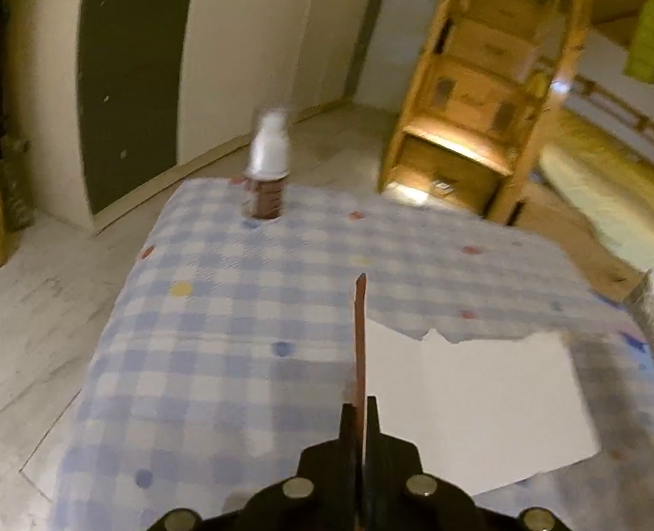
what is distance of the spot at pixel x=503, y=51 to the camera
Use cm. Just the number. 148.6
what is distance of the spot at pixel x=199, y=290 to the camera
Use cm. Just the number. 23.6
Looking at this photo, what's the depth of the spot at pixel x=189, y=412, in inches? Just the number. 6.6
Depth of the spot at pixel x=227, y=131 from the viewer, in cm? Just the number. 136.9
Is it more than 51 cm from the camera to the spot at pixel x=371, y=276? No
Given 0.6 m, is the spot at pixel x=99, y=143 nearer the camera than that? No
